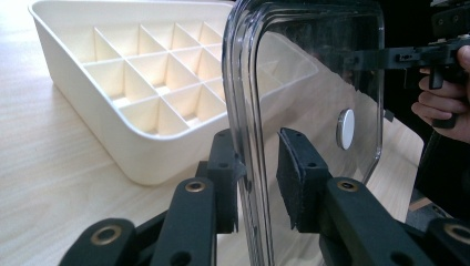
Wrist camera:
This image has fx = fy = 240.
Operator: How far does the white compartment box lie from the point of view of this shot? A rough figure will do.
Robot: about 29 centimetres
